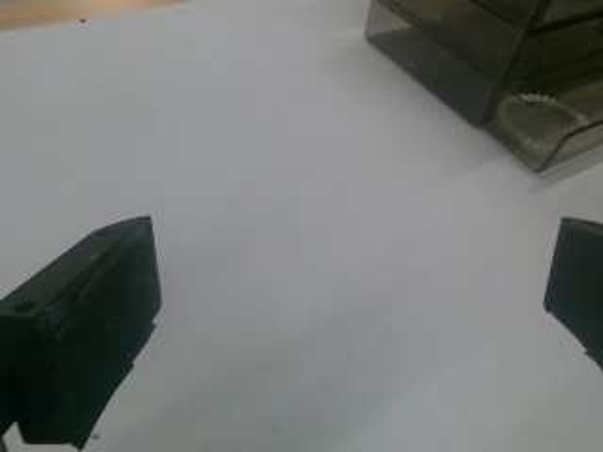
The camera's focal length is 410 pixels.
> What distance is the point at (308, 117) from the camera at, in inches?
10.7 in.
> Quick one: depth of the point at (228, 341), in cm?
17.2 cm.
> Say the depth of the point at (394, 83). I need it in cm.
30.7 cm.
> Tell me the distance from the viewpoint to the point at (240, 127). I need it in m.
0.262 m.
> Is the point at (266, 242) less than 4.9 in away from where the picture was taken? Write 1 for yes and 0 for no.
0
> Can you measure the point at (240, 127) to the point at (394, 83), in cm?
12.6 cm.
